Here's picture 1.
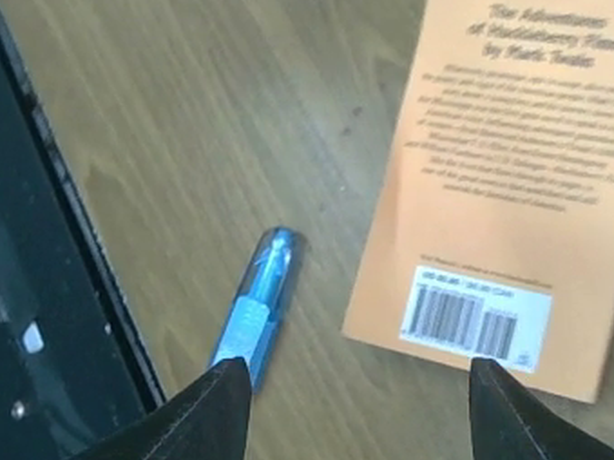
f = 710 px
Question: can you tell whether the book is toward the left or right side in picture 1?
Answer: Right.

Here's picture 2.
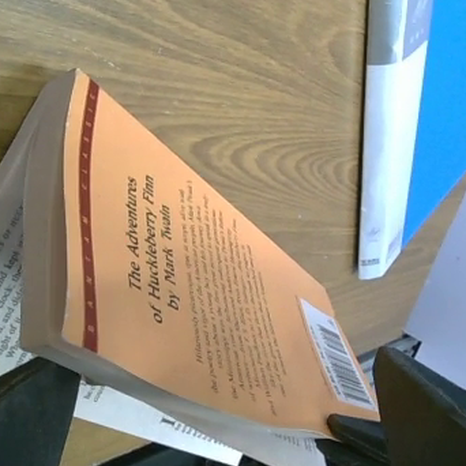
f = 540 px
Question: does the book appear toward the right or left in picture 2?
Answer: Left.

